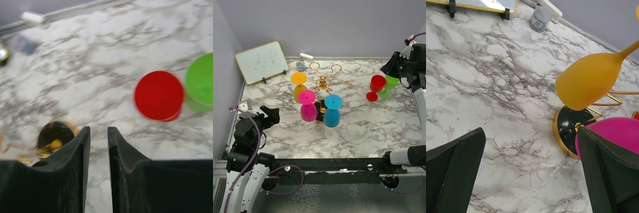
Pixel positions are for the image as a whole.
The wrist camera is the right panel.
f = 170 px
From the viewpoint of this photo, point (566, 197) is 39.5 centimetres away.
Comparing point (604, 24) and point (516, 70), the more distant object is point (604, 24).
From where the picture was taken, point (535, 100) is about 46.5 centimetres away.
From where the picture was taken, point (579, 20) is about 69.0 centimetres away.
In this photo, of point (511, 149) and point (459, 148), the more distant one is point (511, 149).
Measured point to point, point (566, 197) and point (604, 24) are 66.0 centimetres apart.
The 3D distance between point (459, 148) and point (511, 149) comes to 29.1 centimetres.
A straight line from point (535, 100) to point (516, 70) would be 9.7 centimetres long.
